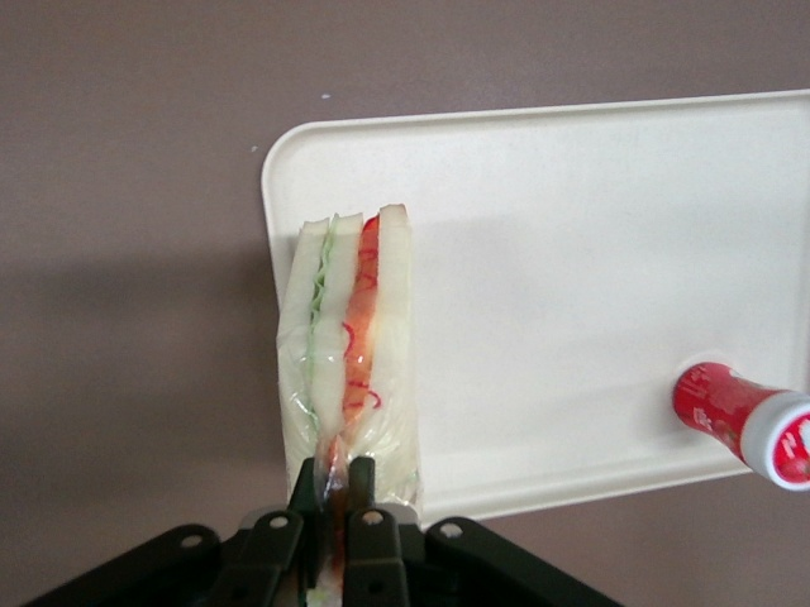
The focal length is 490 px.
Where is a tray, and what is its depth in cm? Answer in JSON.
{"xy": [605, 247], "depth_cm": 32.9}
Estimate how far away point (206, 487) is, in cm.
32.5
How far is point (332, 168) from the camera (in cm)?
29.3
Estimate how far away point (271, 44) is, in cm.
27.7
